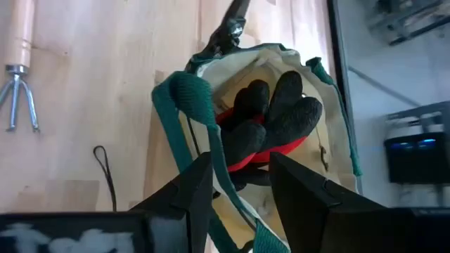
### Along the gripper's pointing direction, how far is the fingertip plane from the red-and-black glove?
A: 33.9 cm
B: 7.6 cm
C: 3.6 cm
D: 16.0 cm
B

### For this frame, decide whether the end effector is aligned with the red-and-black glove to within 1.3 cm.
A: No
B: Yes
A

